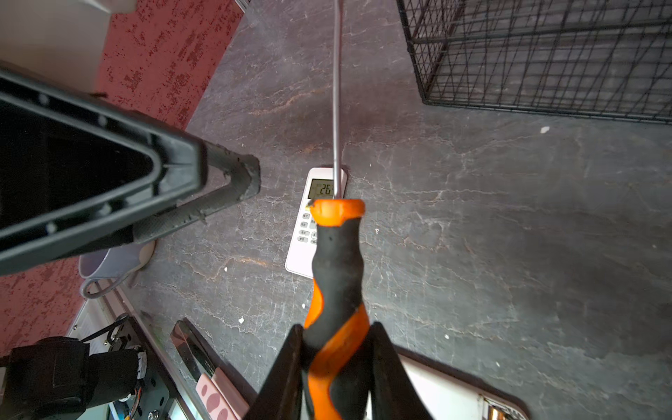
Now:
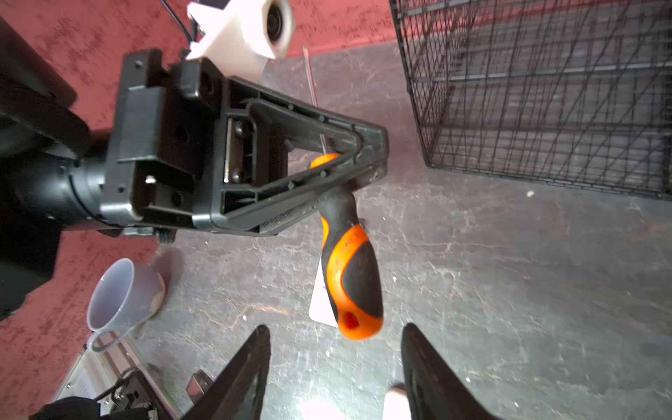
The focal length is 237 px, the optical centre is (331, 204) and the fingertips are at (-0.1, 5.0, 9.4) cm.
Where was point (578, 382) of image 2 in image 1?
[573, 344]
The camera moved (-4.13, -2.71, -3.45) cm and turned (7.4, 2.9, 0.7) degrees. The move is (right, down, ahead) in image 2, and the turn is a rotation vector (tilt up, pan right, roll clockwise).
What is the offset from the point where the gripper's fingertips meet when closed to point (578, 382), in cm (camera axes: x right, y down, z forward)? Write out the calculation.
Match in image 1: (573, 344)
Lens distortion: small
Without the rotation = (573, 344) rotated by (-7.4, -2.9, -0.7) degrees = (571, 377)
Disparity in x = 571 − 578 = -7 px, too small to triangulate
Depth ≈ 20.3 cm
Right of the camera ≈ 21.2 cm
Down from the camera ≈ 14.4 cm
From the fingertips = (right, down, depth) − fingertips = (21.2, 14.4, 20.3) − (-0.1, 5.0, 9.4) = (21.3, 9.4, 10.9) cm
Between the fingers? no
